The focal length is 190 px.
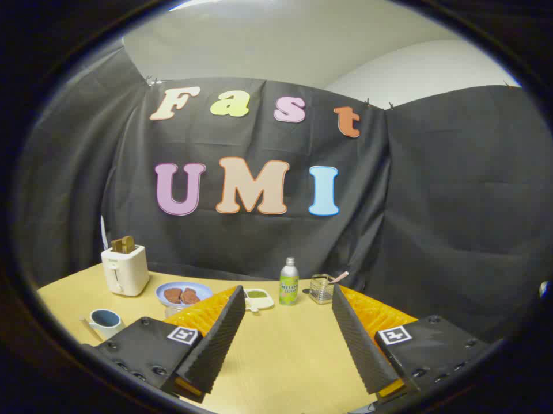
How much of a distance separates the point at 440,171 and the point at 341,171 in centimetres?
55.7

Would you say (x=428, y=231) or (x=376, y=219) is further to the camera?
(x=376, y=219)

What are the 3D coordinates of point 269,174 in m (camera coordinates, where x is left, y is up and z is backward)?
(0.039, 0.192, -0.960)

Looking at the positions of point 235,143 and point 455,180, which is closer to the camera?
point 455,180

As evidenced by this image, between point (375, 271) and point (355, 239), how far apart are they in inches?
10.77

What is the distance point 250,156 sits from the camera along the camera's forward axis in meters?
0.963

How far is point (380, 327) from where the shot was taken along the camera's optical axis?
0.231 feet

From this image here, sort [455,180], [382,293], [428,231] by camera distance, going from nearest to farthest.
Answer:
[455,180] < [428,231] < [382,293]

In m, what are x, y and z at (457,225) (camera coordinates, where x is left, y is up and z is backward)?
(-0.765, -0.082, -0.520)

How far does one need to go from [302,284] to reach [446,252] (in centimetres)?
69.0

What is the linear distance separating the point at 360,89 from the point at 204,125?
140.8cm

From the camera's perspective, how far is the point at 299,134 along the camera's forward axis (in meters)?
1.015

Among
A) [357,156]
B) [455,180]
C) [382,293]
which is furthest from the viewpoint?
[357,156]

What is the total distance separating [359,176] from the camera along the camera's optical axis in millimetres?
991

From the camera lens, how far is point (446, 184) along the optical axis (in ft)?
1.965

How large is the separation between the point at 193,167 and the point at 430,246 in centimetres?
126.7

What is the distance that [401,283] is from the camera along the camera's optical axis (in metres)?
0.741

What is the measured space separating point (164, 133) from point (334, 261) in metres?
1.313

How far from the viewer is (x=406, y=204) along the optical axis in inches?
32.45

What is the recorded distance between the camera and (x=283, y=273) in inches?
21.96

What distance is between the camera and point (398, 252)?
31.94 inches

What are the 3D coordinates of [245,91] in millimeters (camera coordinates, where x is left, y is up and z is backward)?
(230, 868, -1008)

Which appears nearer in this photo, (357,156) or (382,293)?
(382,293)
